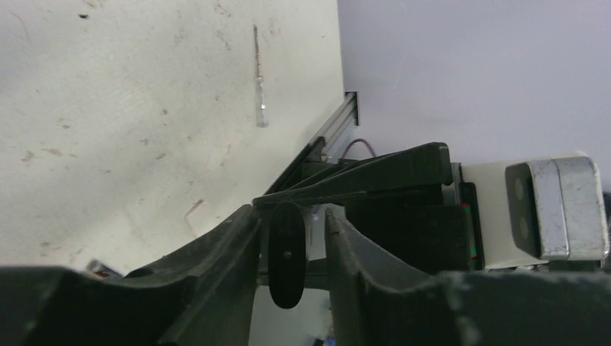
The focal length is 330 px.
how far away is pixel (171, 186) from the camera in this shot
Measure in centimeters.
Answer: 34.5 cm
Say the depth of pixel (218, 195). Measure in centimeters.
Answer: 41.9 cm
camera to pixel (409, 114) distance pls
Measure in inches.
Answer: 31.1 in
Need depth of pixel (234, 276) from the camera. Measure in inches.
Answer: 3.8 in
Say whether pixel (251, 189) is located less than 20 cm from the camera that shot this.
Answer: Nope
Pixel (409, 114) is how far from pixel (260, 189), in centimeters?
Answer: 46.2 cm
